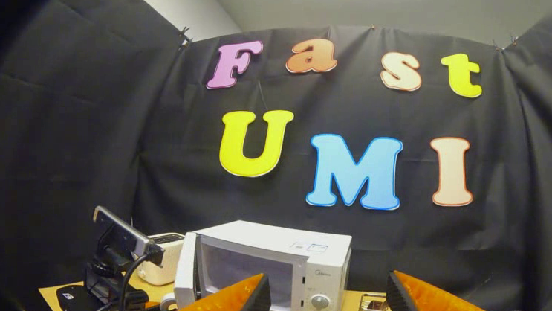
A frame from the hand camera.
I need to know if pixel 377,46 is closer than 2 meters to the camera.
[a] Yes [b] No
a
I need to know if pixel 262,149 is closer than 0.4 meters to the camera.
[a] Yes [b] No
b
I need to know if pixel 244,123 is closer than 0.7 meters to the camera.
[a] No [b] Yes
a
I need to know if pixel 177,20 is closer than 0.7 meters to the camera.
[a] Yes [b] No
b
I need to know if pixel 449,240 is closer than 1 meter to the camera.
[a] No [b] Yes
b
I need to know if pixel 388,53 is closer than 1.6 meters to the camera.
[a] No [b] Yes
b
